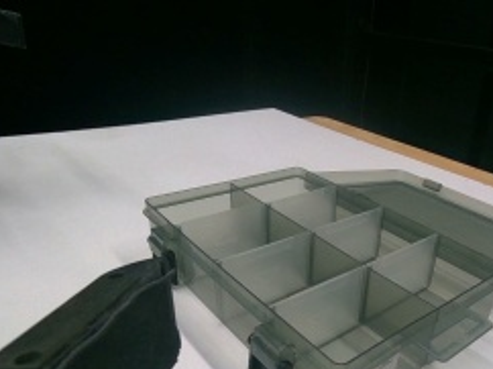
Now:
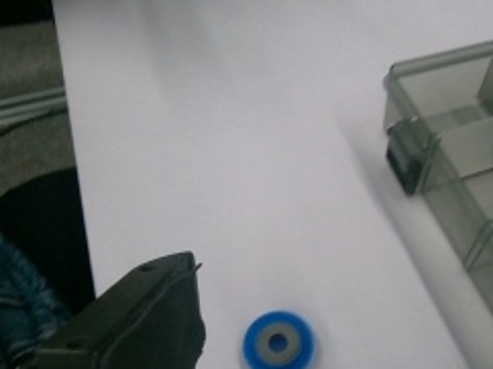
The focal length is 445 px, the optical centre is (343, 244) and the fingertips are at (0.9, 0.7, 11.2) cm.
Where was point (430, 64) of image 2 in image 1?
[180, 198]
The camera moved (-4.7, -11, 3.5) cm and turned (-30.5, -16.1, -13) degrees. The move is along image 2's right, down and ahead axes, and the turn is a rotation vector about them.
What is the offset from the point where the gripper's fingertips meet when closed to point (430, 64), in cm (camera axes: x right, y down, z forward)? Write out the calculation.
In image 1: (180, 198)
Lens distortion: small
Corrected for the turn = (180, 198) rotated by (30.5, 16.1, 13) degrees = (339, -102)
Parallax in y = -102 − 64 = -166 px
Pixels from centre = -102 − 244 = -346 px
Depth = (focal length × move down − pixels from centre × move ahead) / parallax = (445 × (-11) − (-346) × 3.5) / (-166) = (-4895 − (-1211)) / (-166) = -3684 / (-166) = 22.2 cm
Right of the camera = (x − centre x) × depth / focal length = (430 − 343) × 22.2 / 445 = 4.3 cm
Down from the camera = (y − centre y) × depth / focal length = (64 − 244) × 22.2 / 445 = -9.0 cm
From the fingertips = (right, down, depth) − fingertips = (4.3, -9.0, 22.2) − (0.9, 0.7, 11.2) = (3.4, -9.7, 11.0) cm
Would the fingertips close on that exact spot? no
